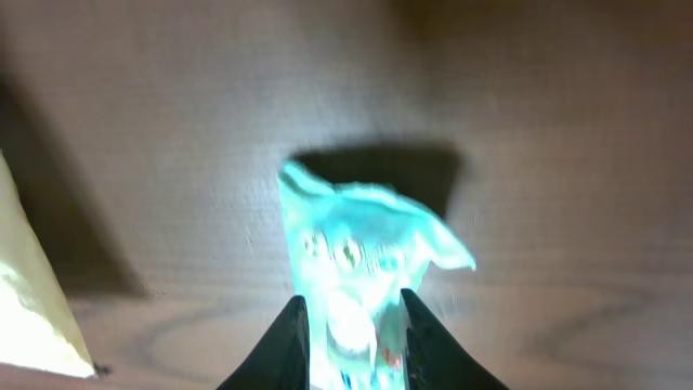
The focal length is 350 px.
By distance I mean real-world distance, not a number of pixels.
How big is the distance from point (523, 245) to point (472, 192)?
0.04 meters

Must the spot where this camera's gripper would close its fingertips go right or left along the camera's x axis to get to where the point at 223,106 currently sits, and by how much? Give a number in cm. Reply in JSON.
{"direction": "left", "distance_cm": 4.7}

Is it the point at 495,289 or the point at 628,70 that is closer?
the point at 628,70

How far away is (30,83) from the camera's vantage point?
140 millimetres

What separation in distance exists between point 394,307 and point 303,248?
0.04 m

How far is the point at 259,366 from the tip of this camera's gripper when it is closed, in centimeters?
3.8

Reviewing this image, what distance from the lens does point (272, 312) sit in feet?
0.62

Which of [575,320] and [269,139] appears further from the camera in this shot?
[575,320]

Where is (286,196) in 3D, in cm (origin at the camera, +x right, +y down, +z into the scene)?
(-2.3, 0.1, 14.0)

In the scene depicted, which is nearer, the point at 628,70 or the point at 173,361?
the point at 628,70

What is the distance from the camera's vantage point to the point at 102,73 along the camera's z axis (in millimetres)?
136

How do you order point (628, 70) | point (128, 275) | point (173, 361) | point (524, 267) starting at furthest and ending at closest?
point (173, 361), point (128, 275), point (524, 267), point (628, 70)

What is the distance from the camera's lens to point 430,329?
70mm

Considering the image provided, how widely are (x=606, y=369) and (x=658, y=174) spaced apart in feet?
0.38

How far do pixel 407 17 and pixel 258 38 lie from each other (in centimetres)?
5.3

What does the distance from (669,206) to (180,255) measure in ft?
0.72

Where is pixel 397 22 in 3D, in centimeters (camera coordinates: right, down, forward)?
(1.9, -5.9, 12.0)

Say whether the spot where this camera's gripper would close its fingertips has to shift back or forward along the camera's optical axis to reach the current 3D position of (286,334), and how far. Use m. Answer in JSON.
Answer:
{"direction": "back", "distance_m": 0.024}

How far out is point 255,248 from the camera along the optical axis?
170 mm

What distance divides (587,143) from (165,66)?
16.4 centimetres

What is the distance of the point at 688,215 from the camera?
144 mm

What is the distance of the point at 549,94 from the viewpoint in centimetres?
12.7

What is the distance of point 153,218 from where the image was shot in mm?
166

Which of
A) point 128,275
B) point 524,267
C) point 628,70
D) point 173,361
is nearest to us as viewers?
point 628,70

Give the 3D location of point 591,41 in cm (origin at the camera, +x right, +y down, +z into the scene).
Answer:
(8.4, -5.1, 11.8)

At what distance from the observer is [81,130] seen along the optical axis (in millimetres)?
148

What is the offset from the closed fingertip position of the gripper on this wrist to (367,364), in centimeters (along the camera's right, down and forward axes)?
(1.0, 3.3, 4.3)
